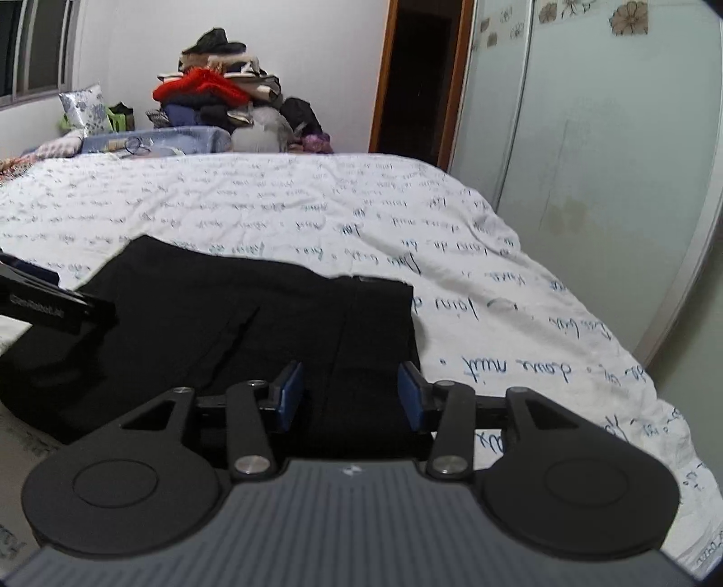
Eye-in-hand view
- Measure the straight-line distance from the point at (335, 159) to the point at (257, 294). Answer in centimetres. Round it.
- Around 61 centimetres.
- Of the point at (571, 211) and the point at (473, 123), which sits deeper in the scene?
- The point at (473, 123).
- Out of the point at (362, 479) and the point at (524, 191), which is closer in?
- The point at (362, 479).
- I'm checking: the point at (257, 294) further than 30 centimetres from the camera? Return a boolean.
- False
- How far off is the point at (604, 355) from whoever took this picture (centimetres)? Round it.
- Around 24 centimetres.
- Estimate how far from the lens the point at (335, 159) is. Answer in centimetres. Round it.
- Around 77 centimetres.
